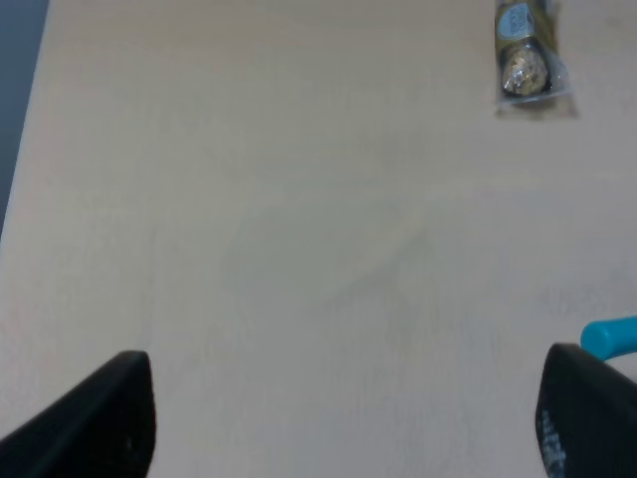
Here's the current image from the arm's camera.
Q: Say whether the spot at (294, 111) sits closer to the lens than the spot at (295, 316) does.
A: no
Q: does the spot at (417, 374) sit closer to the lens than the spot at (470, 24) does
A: yes
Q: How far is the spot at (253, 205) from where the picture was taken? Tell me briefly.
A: Maybe 410 mm.
